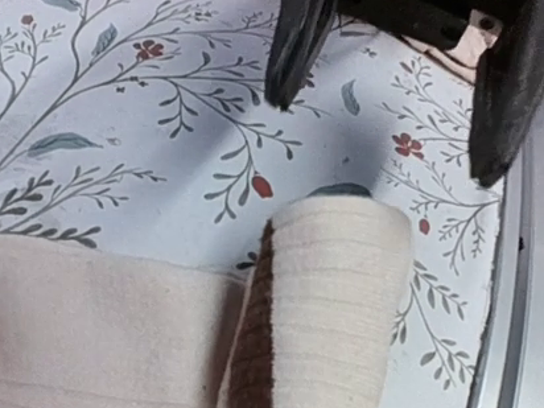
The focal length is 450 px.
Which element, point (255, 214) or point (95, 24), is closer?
point (255, 214)

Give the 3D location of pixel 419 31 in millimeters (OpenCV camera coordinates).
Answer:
(56, -68, 161)

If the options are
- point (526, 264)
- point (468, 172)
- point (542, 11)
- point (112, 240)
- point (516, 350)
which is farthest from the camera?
point (468, 172)

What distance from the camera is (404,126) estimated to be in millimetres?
222

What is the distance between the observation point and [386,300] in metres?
0.103

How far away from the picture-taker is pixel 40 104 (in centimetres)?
15.9

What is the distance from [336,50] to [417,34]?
0.088m

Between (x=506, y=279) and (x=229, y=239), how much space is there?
0.123 metres

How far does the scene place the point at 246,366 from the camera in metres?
0.098

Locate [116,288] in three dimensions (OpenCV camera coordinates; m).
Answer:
(-0.042, 0.022, 0.114)

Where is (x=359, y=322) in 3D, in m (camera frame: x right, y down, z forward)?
(0.020, 0.026, 0.097)

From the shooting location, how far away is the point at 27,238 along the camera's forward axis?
4.57 inches

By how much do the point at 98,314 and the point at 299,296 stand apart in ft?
0.177

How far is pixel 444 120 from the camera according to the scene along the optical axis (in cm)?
23.9

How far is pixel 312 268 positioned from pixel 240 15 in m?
0.190

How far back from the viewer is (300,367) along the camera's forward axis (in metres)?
0.087

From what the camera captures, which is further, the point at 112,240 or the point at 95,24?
the point at 95,24

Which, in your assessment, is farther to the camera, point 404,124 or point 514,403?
point 404,124

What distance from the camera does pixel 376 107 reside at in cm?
22.4

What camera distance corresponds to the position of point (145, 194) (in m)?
0.148

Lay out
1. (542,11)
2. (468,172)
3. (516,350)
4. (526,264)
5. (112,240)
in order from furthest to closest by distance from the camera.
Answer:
(468,172) → (526,264) → (516,350) → (112,240) → (542,11)

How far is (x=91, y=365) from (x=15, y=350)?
0.068ft

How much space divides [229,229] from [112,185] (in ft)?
0.139
